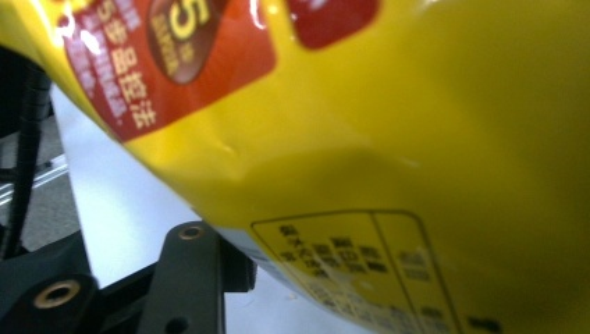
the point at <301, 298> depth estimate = 12.7 centimeters
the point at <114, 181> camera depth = 17.4 centimeters
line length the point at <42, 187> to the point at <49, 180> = 3.2 centimeters
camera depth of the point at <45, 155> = 110.4 centimeters
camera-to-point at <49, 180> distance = 105.9 centimeters
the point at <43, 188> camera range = 105.1 centimeters
